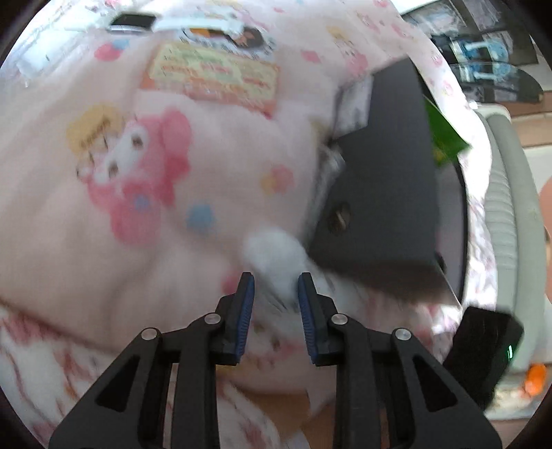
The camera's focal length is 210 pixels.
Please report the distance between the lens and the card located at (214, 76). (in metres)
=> 0.111 m
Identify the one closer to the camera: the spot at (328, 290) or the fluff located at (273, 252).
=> the fluff located at (273, 252)
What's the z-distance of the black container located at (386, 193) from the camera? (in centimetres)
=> 12.7 cm
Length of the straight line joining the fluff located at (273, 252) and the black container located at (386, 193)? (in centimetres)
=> 8.5 cm
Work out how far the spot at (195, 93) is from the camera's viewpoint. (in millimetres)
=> 105 mm
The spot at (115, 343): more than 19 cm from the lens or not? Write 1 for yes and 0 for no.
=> 0
